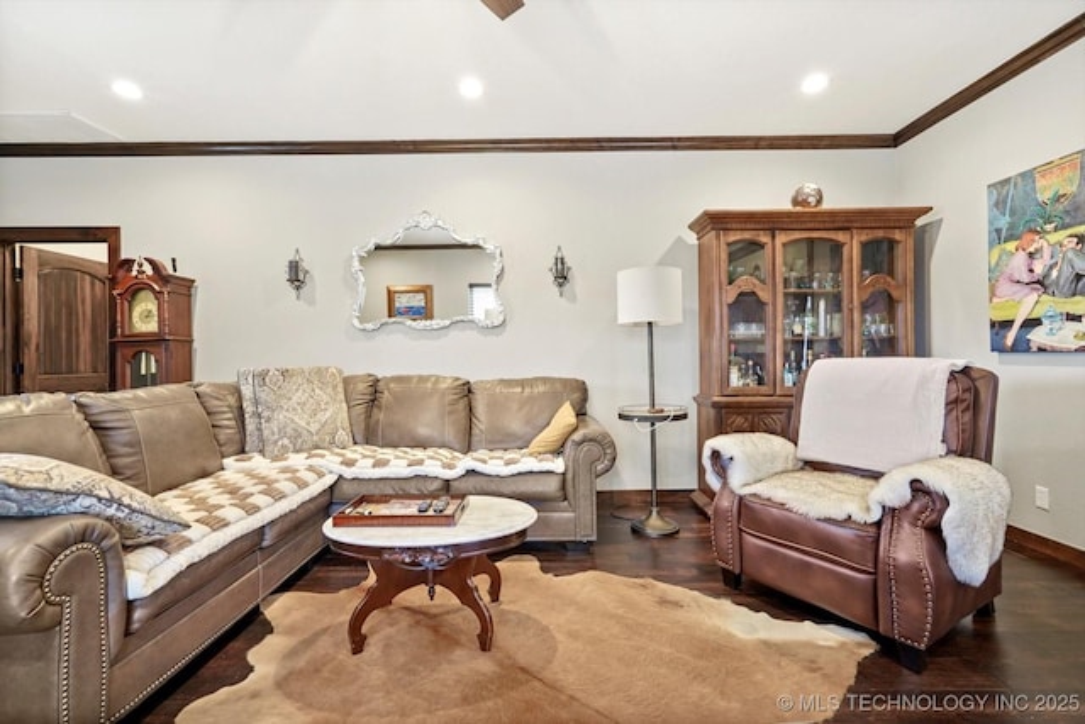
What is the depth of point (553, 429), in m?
2.967
